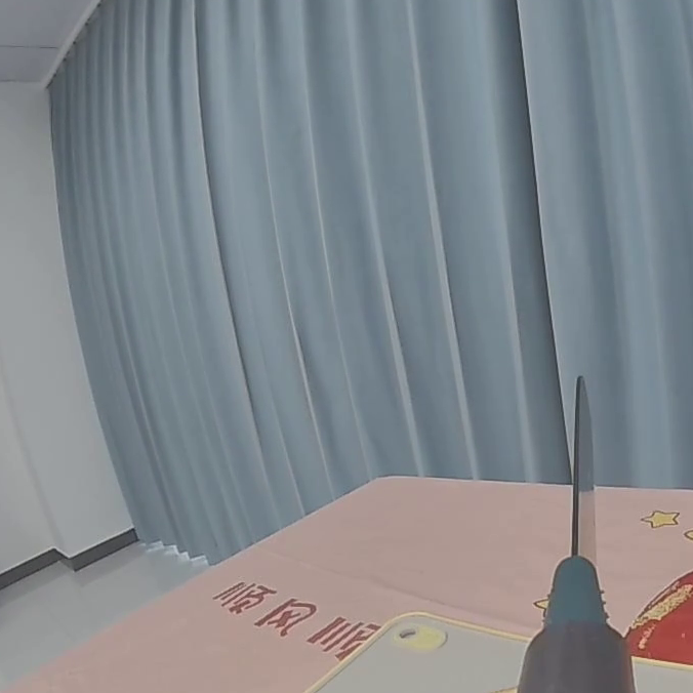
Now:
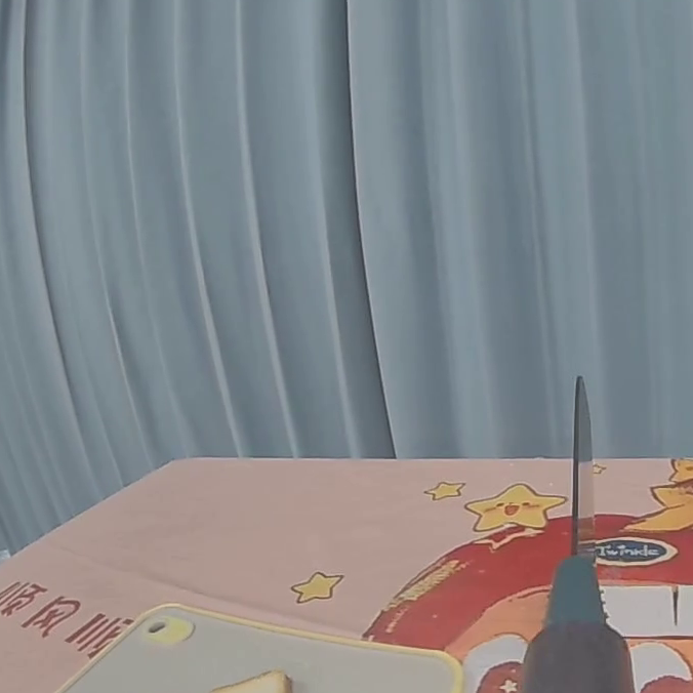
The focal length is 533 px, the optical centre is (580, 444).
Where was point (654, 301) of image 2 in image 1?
out of view
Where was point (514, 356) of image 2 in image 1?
[692, 388]
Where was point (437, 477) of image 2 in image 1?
[651, 505]
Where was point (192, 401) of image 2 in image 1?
[373, 421]
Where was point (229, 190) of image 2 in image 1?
[414, 227]
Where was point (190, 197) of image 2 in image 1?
[376, 233]
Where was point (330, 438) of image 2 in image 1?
[508, 461]
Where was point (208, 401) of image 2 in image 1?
[389, 421]
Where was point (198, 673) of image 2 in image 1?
[460, 677]
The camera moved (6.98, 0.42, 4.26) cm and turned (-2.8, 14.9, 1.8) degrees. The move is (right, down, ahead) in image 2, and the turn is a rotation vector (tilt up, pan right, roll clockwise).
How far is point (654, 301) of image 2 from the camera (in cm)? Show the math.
Match in image 1: out of view, so can't triangulate
Depth ≈ 92.1 cm
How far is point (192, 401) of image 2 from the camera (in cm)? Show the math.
Match in image 1: (373, 421)
Lens distortion: too large to triangulate
Depth ≈ 117.5 cm
